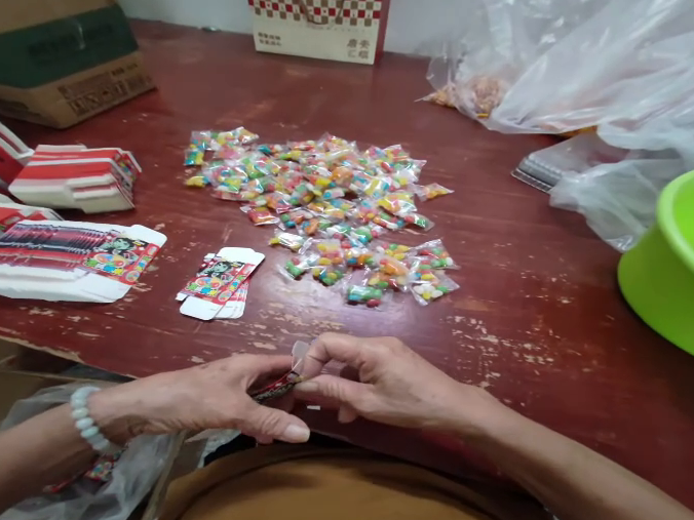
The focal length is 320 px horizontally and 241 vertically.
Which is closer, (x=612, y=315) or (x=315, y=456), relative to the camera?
(x=315, y=456)

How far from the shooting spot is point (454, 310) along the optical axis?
0.388 metres

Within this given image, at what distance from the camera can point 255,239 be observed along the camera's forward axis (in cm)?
45.5

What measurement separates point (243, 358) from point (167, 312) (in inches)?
7.41

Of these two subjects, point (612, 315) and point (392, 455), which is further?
point (612, 315)

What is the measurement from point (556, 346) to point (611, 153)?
50.8 cm

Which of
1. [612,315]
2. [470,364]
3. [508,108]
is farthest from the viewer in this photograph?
[508,108]

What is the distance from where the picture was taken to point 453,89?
2.535ft

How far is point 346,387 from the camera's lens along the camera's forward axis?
8.51 inches

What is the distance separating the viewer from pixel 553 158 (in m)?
0.582

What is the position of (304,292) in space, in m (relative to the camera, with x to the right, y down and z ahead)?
(-0.054, 0.056, 0.394)

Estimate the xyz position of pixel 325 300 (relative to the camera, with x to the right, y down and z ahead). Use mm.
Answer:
(-27, 67, 389)

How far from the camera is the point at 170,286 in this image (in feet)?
1.287

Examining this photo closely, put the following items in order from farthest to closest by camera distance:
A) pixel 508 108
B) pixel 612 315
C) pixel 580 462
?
1. pixel 508 108
2. pixel 612 315
3. pixel 580 462

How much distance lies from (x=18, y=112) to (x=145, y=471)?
914mm

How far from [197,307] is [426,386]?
0.919ft

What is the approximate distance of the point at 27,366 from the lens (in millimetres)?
825

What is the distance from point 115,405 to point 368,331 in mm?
248

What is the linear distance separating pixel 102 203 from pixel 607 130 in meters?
0.728

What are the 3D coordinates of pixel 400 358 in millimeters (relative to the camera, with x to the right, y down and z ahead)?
(36, 91, 214)

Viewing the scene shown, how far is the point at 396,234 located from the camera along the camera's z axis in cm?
47.8

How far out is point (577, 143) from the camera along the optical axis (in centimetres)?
63.0

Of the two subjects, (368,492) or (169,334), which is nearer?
(368,492)
